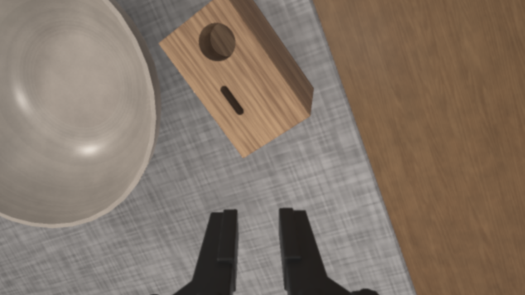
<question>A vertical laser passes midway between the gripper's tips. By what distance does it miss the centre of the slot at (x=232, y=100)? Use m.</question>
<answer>approximately 0.04m</answer>
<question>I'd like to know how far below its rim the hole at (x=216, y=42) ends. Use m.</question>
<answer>approximately 0.02m</answer>
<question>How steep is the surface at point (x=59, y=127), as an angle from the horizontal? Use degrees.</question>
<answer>approximately 11°</answer>
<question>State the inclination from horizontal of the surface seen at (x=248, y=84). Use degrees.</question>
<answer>approximately 0°</answer>
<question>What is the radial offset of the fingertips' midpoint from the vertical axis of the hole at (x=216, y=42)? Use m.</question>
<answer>approximately 0.07m</answer>
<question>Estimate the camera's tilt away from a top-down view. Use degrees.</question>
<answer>approximately 22°</answer>
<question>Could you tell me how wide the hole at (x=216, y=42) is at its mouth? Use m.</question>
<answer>approximately 0.02m</answer>
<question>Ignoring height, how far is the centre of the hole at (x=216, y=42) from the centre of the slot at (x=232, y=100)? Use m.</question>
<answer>approximately 0.03m</answer>
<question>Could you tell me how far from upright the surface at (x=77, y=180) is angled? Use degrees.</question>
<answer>approximately 40°</answer>
